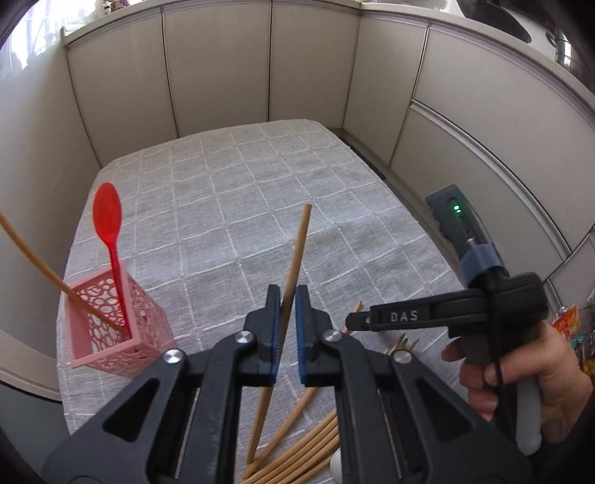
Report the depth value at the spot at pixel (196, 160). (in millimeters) About 420 mm from the camera.
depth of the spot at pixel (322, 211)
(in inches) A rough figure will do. 14 in.
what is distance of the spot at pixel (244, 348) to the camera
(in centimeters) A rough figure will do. About 7 cm from the camera.
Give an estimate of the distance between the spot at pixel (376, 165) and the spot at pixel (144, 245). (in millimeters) About 1045 mm, straight-line.
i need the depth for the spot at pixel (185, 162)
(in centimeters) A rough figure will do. 41 cm from the camera.
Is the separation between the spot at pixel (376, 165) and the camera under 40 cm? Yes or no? No
